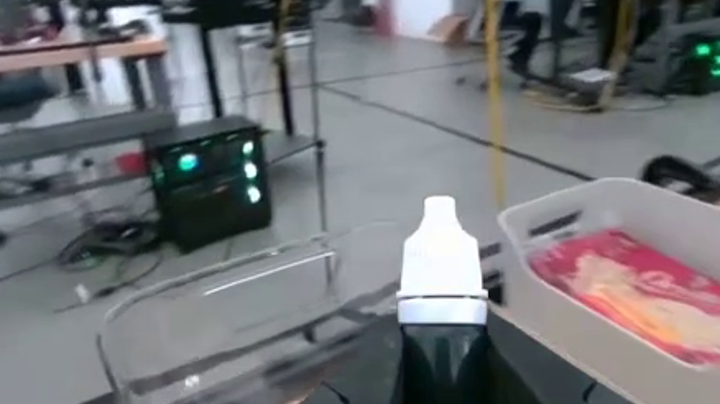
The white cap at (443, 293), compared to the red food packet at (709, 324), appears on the left side in the image.
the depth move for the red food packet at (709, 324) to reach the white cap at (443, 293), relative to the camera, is closer
